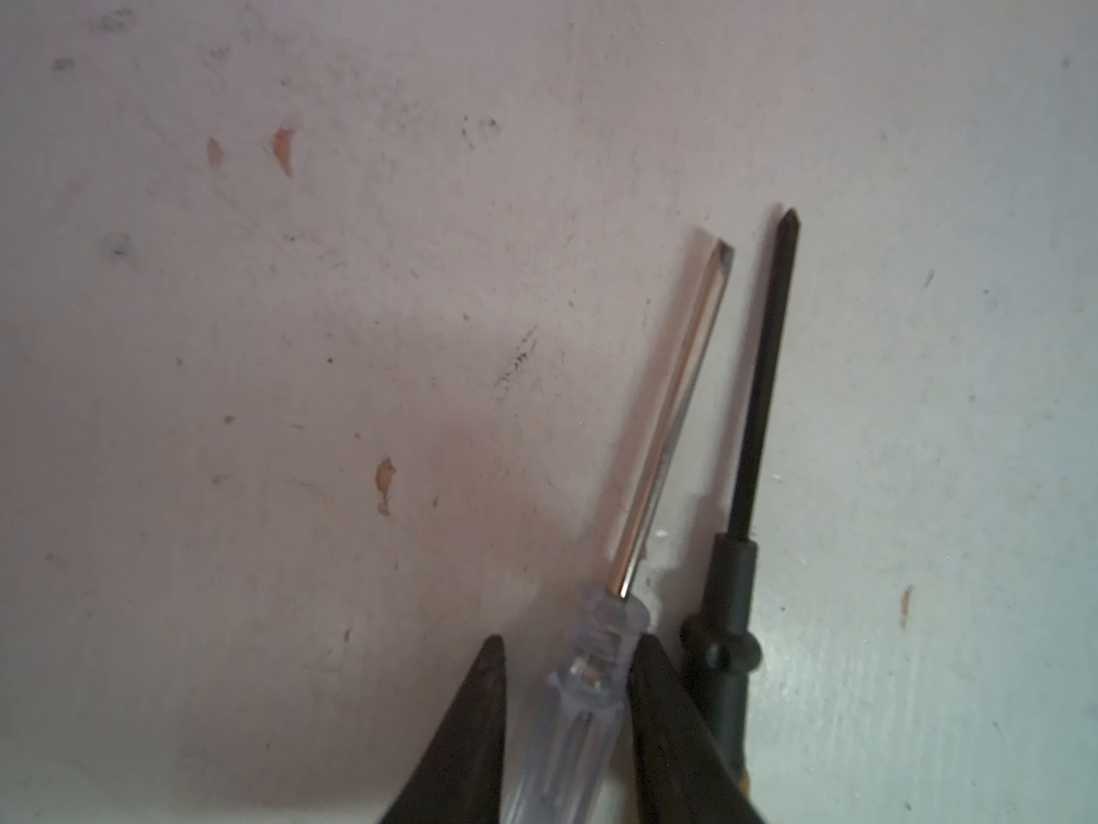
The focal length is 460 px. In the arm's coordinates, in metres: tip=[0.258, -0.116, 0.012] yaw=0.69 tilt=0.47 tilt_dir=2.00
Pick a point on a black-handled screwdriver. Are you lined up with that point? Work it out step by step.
Black-handled screwdriver: at (722, 650)
Where the gripper would land: (557, 662)
Offset right in the image ≈ 0.031 m
Offset up in the image ≈ 0.006 m
Image right, in the arm's axes = (cos(yaw), sin(yaw)) = (cos(0.69), sin(0.69)) = (0.771, 0.637)
Image up, in the arm's axes = (-sin(yaw), cos(yaw)) = (-0.637, 0.771)
Move = offset right × image right + offset up × image up = 0.031 × (0.771, 0.637) + 0.006 × (-0.637, 0.771) = (0.020, 0.024) m
Target = tip + move = (0.258, -0.116) + (0.020, 0.024) = (0.278, -0.092) m
Length of the move = √(0.020² + 0.024²) = 0.031 m
Lined up (within 0.02 m)? 0.031 ≥ 0.02, so no
